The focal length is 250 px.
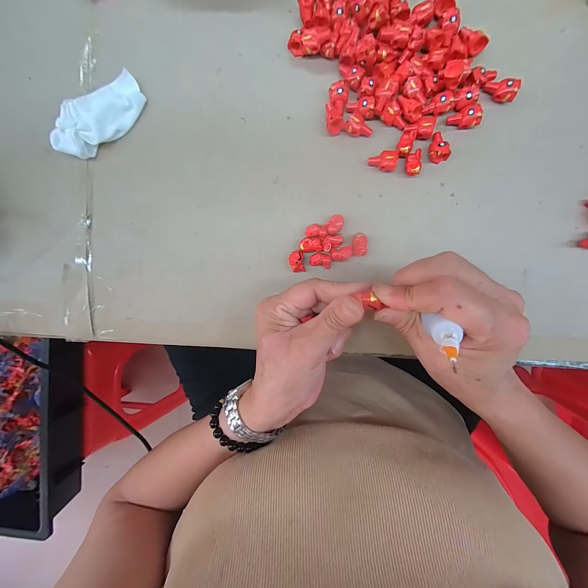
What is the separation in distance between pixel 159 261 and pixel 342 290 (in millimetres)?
185

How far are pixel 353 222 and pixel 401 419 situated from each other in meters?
0.206

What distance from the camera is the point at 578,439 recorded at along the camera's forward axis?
21.1 centimetres

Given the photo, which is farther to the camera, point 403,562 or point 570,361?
point 570,361

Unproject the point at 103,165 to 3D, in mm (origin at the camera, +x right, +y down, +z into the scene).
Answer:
(-194, -131, 256)

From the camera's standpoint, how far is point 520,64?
228 millimetres

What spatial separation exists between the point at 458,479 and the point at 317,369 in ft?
0.446

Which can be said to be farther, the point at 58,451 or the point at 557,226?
the point at 58,451

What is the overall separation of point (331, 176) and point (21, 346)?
2.249ft

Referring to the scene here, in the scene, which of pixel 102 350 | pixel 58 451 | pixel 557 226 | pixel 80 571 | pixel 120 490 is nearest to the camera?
pixel 80 571

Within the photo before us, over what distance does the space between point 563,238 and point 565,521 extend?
0.833ft

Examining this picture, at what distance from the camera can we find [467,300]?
0.462 ft

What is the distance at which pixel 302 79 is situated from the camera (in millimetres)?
242

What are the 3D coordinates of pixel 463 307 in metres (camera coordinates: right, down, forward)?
(0.094, 0.007, 0.140)

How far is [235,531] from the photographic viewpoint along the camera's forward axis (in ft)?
0.552

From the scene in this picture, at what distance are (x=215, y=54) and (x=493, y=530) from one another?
1.464ft

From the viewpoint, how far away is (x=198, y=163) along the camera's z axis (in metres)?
0.248

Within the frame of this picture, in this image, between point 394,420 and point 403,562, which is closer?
point 403,562

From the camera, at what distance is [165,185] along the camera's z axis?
0.248 meters

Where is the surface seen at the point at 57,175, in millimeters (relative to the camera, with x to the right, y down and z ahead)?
(-308, -155, 329)

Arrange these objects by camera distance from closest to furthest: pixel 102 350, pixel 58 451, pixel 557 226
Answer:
pixel 557 226 → pixel 58 451 → pixel 102 350

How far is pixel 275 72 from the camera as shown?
243 millimetres

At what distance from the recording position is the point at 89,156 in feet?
0.831
